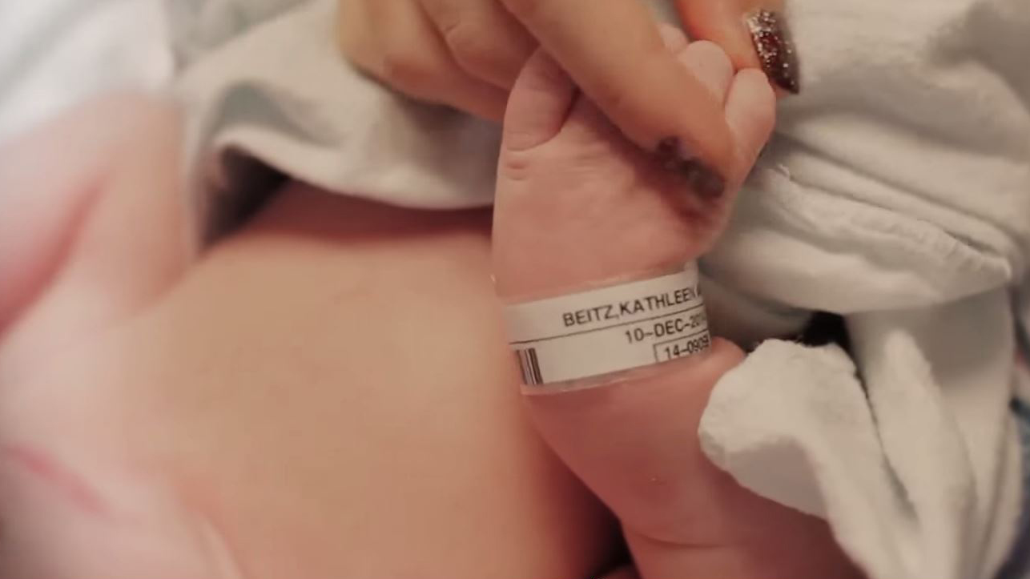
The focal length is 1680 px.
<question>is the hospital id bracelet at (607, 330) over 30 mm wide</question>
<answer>Nope.</answer>
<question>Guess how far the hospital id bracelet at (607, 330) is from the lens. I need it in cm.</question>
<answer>29.0</answer>
